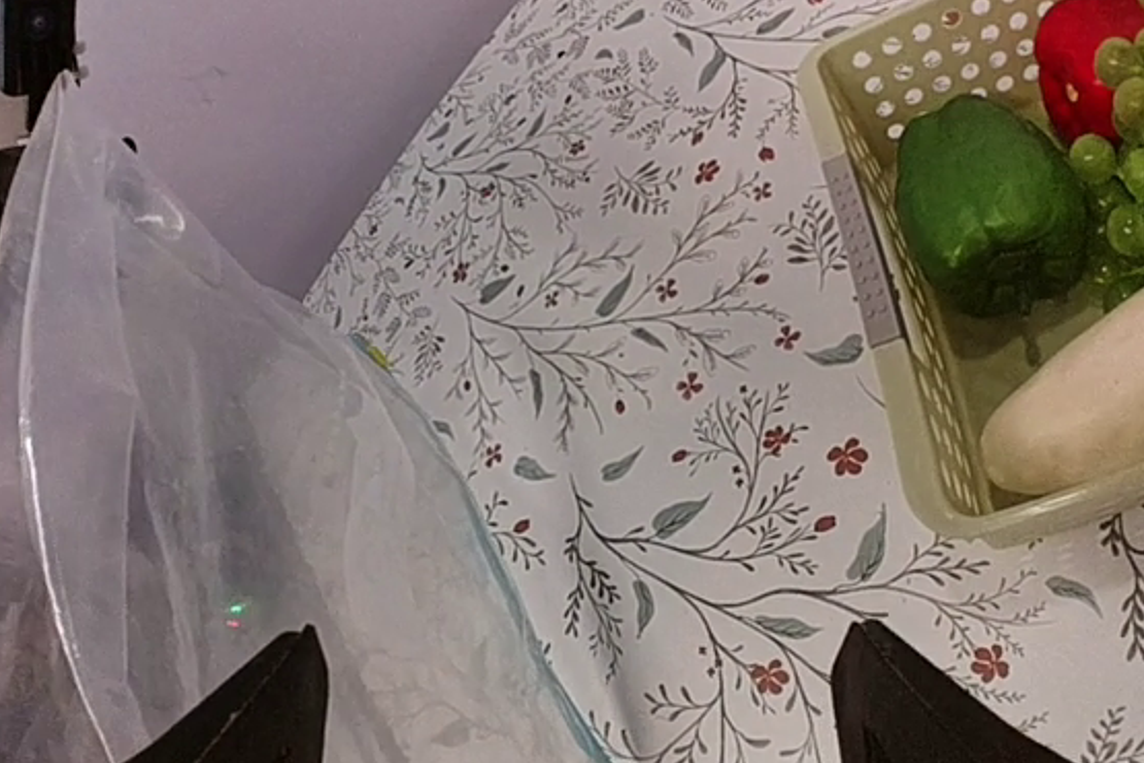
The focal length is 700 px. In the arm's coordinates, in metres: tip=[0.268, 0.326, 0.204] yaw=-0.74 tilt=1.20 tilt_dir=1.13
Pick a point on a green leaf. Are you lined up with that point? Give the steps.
Green leaf: pixel (615, 469)
Going straight down, the gripper lands at: (897, 696)
Error right in the image ≈ -0.118 m
Error up in the image ≈ 0.133 m
Image right, in the arm's axes = (cos(yaw), sin(yaw)) = (cos(-0.74), sin(-0.74)) = (0.738, -0.674)
Image up, in the arm's axes = (-sin(yaw), cos(yaw)) = (0.674, 0.738)
Move = error right * image right + error up * image up = -0.118 * (0.738, -0.674) + 0.133 * (0.674, 0.738) = (0.003, 0.178) m
New position = tip + move = (0.268, 0.326) + (0.003, 0.178) = (0.271, 0.504) m
Distance to move = sqrt(0.003^2 + 0.178^2) = 0.178 m
Lined up (within 0.02 m)? 0.178 >= 0.02, so no
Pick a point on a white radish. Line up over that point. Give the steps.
White radish: pixel (1132, 390)
Going straight down, the gripper lands at: (897, 696)
Error right in the image ≈ 0.107 m
Error up in the image ≈ 0.060 m
Image right, in the arm's axes = (cos(yaw), sin(yaw)) = (cos(-0.74), sin(-0.74)) = (0.738, -0.674)
Image up, in the arm's axes = (-sin(yaw), cos(yaw)) = (0.674, 0.738)
Move = error right * image right + error up * image up = 0.107 * (0.738, -0.674) + 0.060 * (0.674, 0.738) = (0.119, -0.028) m
New position = tip + move = (0.268, 0.326) + (0.119, -0.028) = (0.387, 0.298) m
Distance to move = sqrt(0.119^2 + (-0.028)^2) = 0.122 m
Already lined up (within 0.02 m)? 0.122 >= 0.02, so no
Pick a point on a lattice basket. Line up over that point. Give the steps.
Lattice basket: pixel (963, 40)
Going straight down, the gripper lands at: (897, 696)
Error right in the image ≈ 0.120 m
Error up in the image ≈ 0.233 m
Image right, in the arm's axes = (cos(yaw), sin(yaw)) = (cos(-0.74), sin(-0.74)) = (0.738, -0.674)
Image up, in the arm's axes = (-sin(yaw), cos(yaw)) = (0.674, 0.738)
Move = error right * image right + error up * image up = 0.120 * (0.738, -0.674) + 0.233 * (0.674, 0.738) = (0.246, 0.091) m
New position = tip + move = (0.268, 0.326) + (0.246, 0.091) = (0.514, 0.417) m
Distance to move = sqrt(0.246^2 + 0.091^2) = 0.262 m
Already lined up (within 0.02 m)? 0.262 >= 0.02, so no
